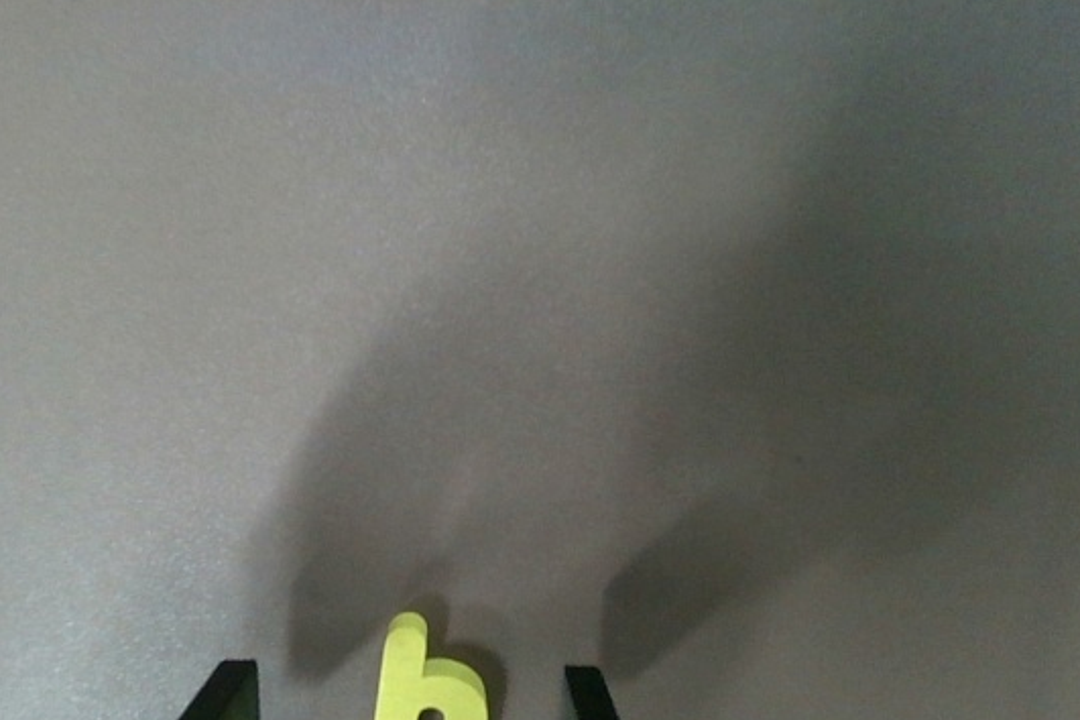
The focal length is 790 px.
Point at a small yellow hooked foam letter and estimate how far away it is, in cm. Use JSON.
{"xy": [417, 682], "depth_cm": 16.0}
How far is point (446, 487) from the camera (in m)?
0.16
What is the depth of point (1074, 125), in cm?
15.7
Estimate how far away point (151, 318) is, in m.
0.16
